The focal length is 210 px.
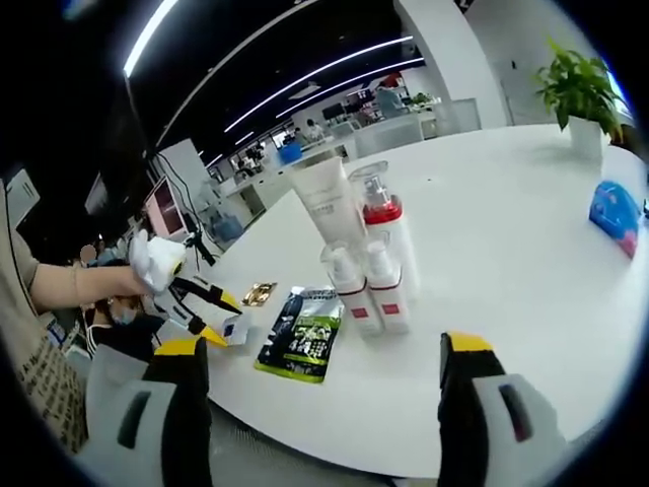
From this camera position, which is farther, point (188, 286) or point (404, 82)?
point (404, 82)

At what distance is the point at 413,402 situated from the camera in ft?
0.46

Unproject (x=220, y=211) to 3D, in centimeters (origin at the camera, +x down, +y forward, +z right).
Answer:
(-56.9, 353.5, -185.1)

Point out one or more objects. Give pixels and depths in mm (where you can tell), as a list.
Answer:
- pouch (304, 345): 253 mm
- pump bottle (386, 228)
- tube (328, 197): 208 mm
- potted plant (578, 96)

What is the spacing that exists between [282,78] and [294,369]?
488.8cm

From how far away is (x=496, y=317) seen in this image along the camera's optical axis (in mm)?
160

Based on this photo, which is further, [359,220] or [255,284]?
[255,284]

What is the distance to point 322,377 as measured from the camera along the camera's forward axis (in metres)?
0.20

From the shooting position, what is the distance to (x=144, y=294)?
226 mm

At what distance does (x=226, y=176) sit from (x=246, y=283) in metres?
5.51

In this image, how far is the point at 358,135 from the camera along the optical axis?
1.19m

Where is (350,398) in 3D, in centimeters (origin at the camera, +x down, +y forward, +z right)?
(15.6, 17.1, 2.8)

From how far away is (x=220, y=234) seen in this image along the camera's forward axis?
11.184ft

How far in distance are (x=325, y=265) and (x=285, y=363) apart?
0.15 m

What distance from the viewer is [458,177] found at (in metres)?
0.45

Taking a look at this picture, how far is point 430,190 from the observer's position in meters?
0.46

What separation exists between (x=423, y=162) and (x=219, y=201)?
12.003ft

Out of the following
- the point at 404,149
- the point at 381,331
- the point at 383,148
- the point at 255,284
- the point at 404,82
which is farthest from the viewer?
the point at 404,82
